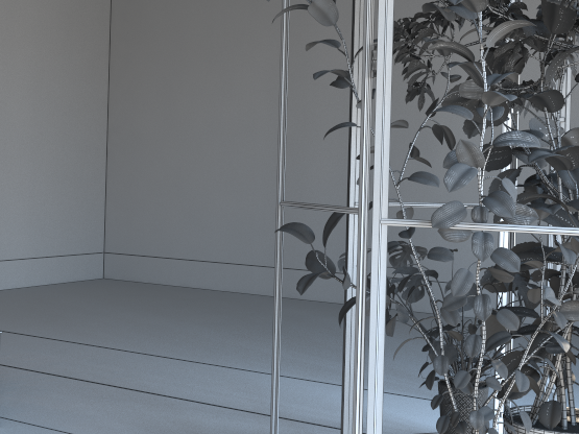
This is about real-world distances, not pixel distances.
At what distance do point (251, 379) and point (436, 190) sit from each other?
3.85 meters

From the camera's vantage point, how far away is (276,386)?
3833mm

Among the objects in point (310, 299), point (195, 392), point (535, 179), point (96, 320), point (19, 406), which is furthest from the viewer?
point (310, 299)

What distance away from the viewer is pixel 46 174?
10248 millimetres

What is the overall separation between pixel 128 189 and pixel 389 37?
27.2ft

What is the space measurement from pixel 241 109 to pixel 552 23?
22.2 ft

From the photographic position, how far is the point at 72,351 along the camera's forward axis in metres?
6.55

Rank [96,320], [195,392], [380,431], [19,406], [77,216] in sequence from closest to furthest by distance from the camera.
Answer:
[380,431] → [19,406] → [195,392] → [96,320] → [77,216]

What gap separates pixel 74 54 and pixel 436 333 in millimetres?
7696

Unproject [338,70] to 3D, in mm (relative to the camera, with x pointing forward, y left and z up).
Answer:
(3177, -168, 504)

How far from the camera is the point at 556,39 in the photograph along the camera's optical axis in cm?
386

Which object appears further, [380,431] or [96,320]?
[96,320]

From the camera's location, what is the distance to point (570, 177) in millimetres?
3259

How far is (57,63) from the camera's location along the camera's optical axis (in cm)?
1032

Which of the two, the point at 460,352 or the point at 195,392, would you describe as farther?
the point at 195,392

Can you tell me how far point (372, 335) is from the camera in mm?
3032

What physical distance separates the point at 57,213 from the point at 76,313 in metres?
2.43

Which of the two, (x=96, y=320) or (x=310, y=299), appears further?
(x=310, y=299)

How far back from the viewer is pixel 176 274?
10.7 meters

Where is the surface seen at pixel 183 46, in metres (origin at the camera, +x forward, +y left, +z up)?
(10.55, 1.23, 1.97)

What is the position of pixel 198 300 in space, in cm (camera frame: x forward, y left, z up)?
(944, 93, -86)

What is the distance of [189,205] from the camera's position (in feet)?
34.6

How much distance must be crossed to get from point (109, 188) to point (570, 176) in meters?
8.52
